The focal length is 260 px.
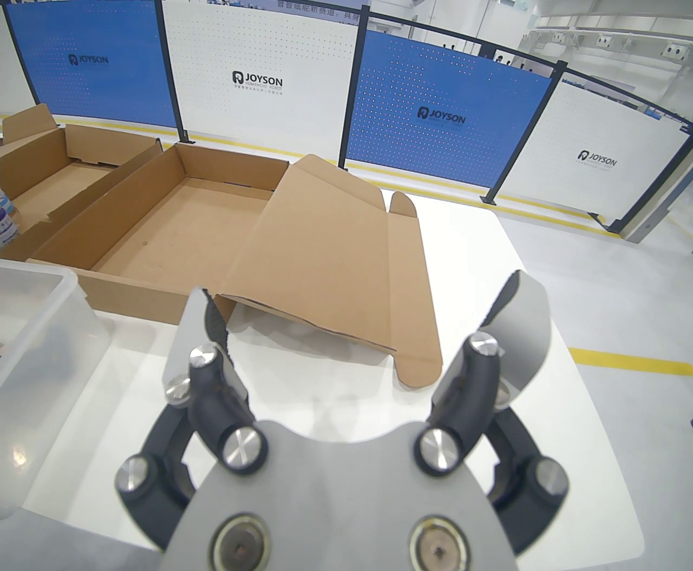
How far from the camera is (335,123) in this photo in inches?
85.39

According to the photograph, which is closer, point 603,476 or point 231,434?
point 231,434

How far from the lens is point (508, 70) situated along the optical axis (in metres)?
1.759

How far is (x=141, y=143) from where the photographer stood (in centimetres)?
44.9

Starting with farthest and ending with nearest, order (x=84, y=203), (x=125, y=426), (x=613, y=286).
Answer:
(x=613, y=286), (x=84, y=203), (x=125, y=426)

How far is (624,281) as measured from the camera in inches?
73.96

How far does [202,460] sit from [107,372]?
0.457ft

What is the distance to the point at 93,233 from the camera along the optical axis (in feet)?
1.058

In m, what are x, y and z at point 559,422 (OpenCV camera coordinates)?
(0.248, 0.170, 0.284)

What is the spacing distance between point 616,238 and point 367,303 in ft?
10.871

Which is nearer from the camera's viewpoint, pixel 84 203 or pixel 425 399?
pixel 425 399

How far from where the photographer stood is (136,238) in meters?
0.372

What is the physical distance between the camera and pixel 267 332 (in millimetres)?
307

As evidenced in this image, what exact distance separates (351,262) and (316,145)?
2.298 metres

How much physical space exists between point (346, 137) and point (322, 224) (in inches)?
85.02

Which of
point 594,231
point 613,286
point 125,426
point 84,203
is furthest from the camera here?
point 594,231

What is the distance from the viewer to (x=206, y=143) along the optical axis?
7.723 ft

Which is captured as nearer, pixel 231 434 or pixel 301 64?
pixel 231 434

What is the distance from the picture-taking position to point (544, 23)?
7.646ft

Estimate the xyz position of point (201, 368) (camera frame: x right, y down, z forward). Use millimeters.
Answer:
(-44, 29, 79)

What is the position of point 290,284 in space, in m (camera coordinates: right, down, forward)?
(-0.060, 0.010, 0.287)

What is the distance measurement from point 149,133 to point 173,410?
3.185 meters

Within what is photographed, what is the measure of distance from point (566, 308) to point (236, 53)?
2.934 metres
